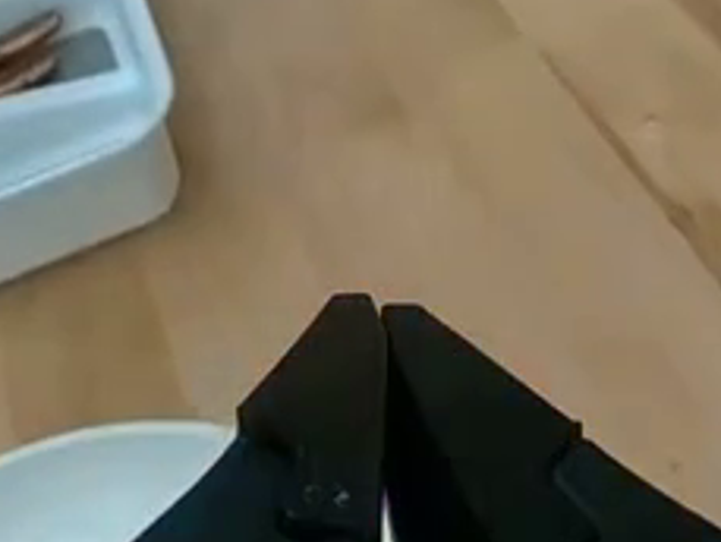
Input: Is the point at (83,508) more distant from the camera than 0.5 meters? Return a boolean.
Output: false
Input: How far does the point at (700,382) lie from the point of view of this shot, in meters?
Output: around 0.261 meters
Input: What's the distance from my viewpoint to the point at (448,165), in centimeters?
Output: around 31.1 centimeters
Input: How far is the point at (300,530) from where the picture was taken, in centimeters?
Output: around 6.2 centimeters
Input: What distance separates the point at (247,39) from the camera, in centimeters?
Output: around 35.6 centimeters
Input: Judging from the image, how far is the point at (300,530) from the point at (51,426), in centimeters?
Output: around 24.1 centimeters
